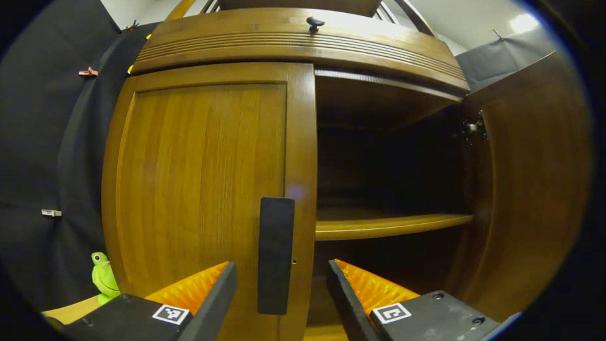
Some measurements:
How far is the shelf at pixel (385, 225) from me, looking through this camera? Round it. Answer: 28 cm from the camera.
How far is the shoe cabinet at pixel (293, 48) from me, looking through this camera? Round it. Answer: 23 cm from the camera.
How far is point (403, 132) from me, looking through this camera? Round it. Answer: 49 cm from the camera.
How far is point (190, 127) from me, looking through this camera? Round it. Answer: 21 cm from the camera.
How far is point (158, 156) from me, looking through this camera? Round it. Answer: 20 cm from the camera.
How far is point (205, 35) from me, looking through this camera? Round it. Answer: 22 cm from the camera.
